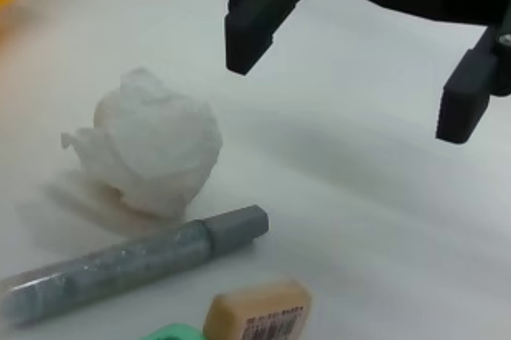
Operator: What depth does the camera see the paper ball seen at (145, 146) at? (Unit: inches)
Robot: 13.7 inches
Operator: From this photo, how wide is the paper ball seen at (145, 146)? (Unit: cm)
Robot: 4.8 centimetres
